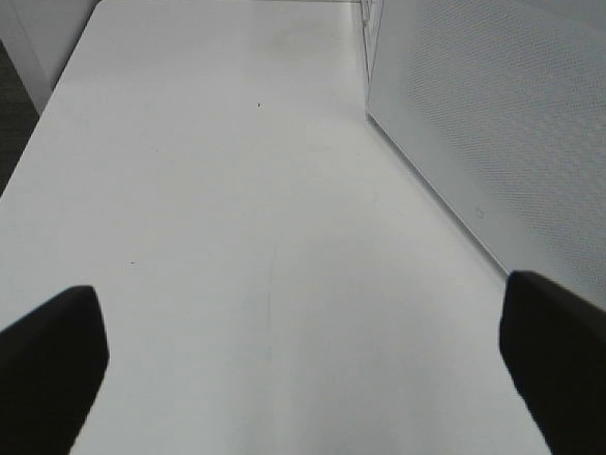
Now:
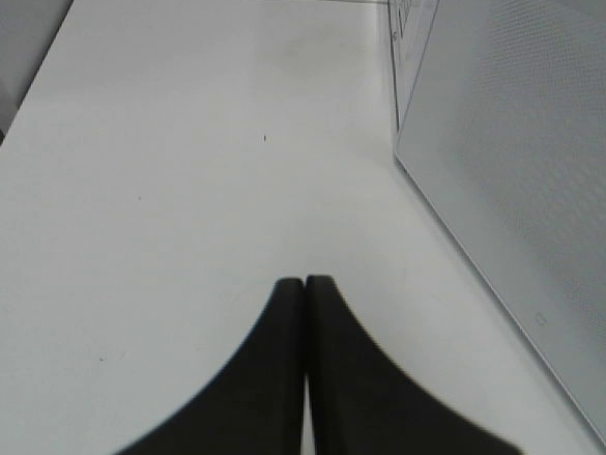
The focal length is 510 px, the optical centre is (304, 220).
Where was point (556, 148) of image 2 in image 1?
[474, 67]
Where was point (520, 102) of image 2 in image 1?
[448, 38]
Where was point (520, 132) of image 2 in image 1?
[450, 62]
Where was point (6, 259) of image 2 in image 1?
[53, 197]
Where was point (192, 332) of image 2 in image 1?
[205, 242]
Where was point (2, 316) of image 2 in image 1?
[52, 236]
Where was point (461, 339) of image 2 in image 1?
[421, 241]
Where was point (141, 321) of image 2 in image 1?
[164, 236]
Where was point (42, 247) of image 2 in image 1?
[81, 187]
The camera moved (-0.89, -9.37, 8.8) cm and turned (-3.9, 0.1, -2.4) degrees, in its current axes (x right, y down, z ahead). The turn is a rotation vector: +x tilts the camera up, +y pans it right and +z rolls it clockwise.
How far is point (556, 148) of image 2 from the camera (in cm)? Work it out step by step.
Match in image 1: (474, 67)
Lens distortion: small
With the camera's turn undone = (474, 67) rotated by (3.9, -0.1, 2.4) degrees = (484, 36)
Parallax in y = 36 - 148 = -112 px
Pixels from centre = 36 - 220 = -184 px
Depth = (focal length × move down - pixels from centre × move ahead) / parallax = (510 × (-9.37) - (-184) × 8.8) / (-112) = (-4778.7 - (-1619.2)) / (-112) = -3159.5 / (-112) = 28.2 cm
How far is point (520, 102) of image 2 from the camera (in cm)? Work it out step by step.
Match in image 1: (448, 38)
Lens distortion: small
With the camera's turn undone = (448, 38) rotated by (3.9, -0.1, 2.4) degrees = (459, 4)
Parallax in y = 4 - 102 = -98 px
Pixels from centre = 4 - 220 = -216 px
Depth = (focal length × move down - pixels from centre × move ahead) / parallax = (510 × (-9.37) - (-216) × 8.8) / (-98) = (-4778.7 - (-1900.8)) / (-98) = -2877.9 / (-98) = 29.4 cm
